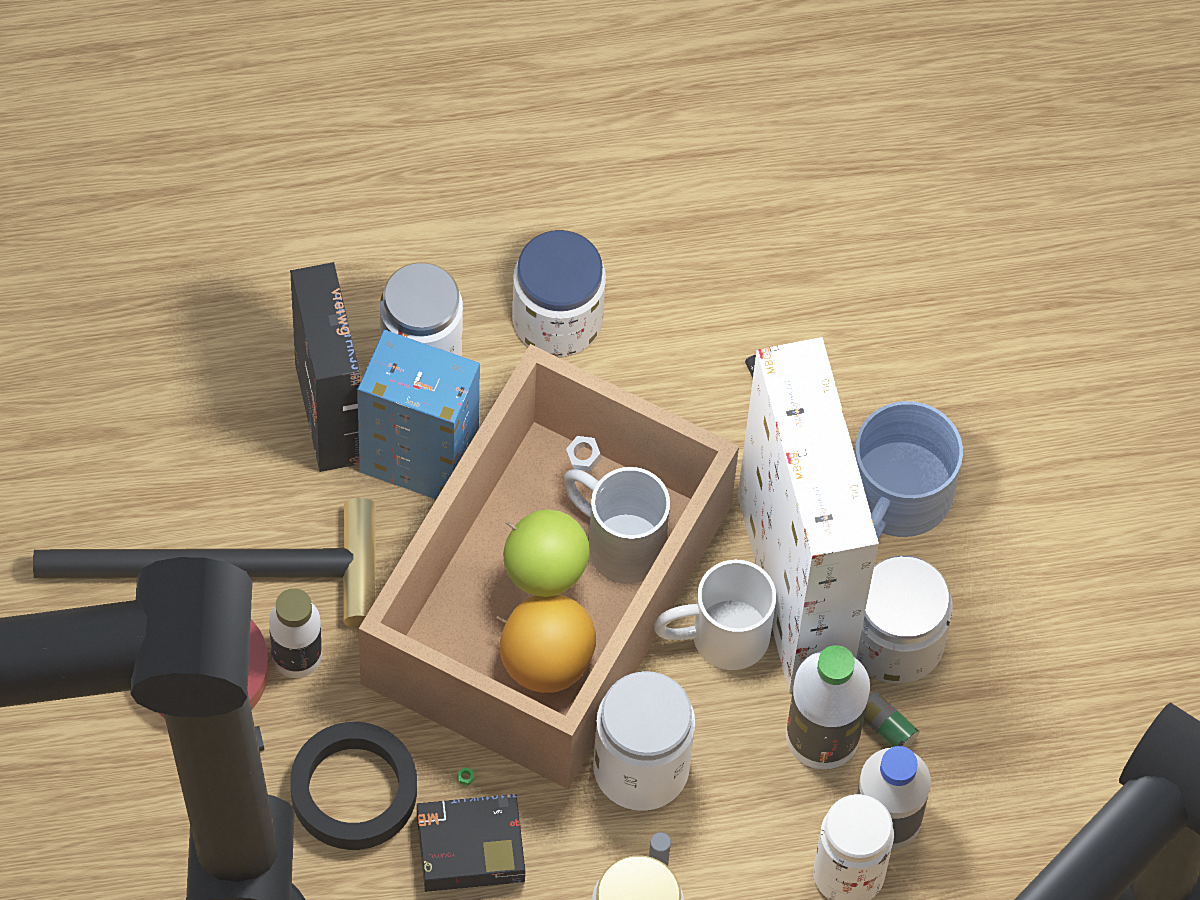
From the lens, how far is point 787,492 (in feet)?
13.421

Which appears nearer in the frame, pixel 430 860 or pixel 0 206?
pixel 430 860

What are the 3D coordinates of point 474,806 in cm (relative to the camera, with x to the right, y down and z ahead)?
(-10.5, 29.7, 420.4)

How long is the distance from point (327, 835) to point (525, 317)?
19.54 inches

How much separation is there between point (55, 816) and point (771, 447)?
2.223ft

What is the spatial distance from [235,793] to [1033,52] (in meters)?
1.188

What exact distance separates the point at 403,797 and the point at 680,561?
306 mm

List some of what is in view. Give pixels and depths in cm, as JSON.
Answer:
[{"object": "bottle", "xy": [295, 634], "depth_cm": 420.4}, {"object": "mug", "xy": [623, 520], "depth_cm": 434.3}]

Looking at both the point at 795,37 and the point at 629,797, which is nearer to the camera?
the point at 629,797

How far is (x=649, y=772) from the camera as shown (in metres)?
4.153

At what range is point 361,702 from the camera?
427.1 cm

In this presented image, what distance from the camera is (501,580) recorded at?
4320mm

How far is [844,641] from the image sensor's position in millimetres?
4209

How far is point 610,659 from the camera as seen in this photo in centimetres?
416.5

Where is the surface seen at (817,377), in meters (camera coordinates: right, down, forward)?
(0.177, -0.059, 4.098)

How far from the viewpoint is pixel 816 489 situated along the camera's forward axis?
13.302 ft

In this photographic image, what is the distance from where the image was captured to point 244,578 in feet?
11.813
